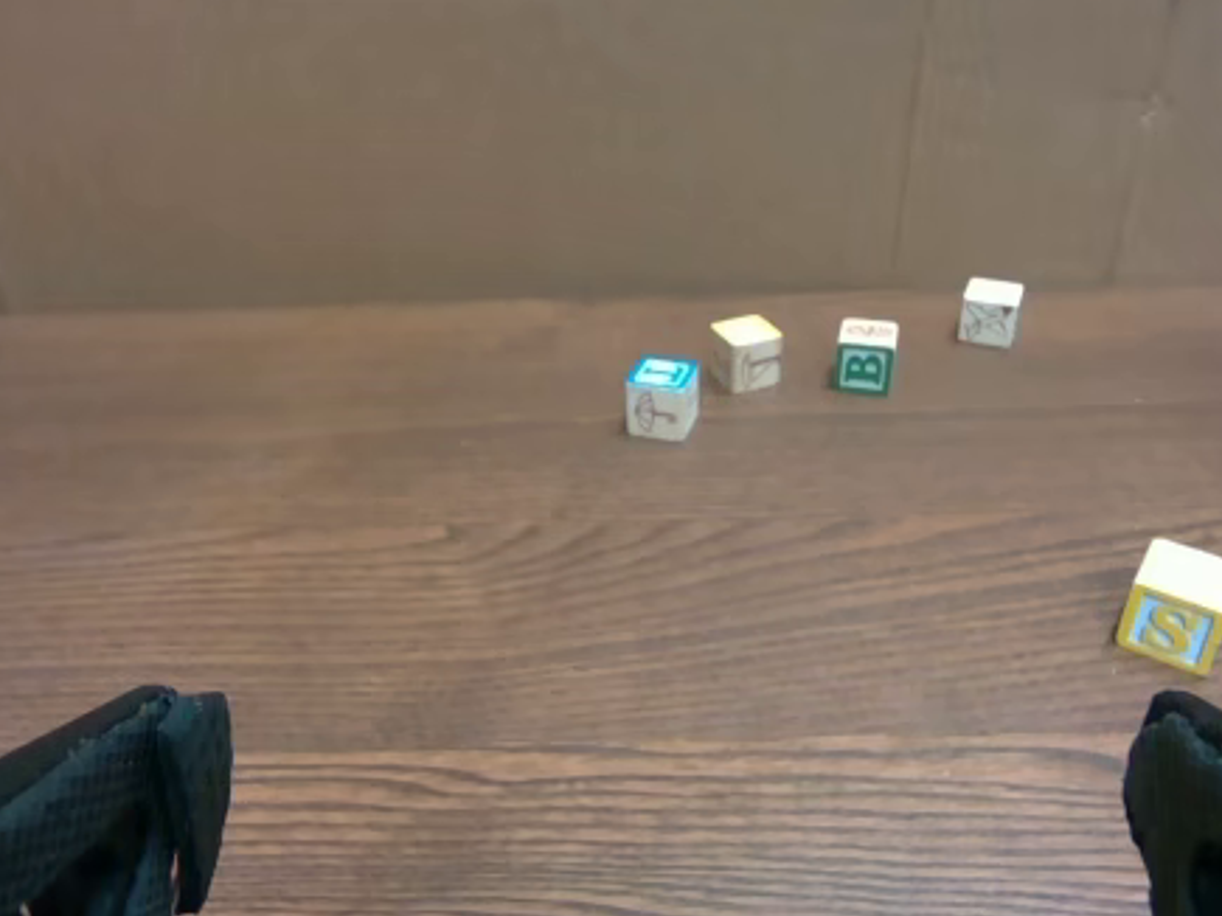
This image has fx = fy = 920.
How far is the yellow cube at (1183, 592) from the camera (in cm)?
32.8
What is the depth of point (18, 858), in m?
0.069
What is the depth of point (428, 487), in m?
0.432
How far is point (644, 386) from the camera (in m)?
0.449
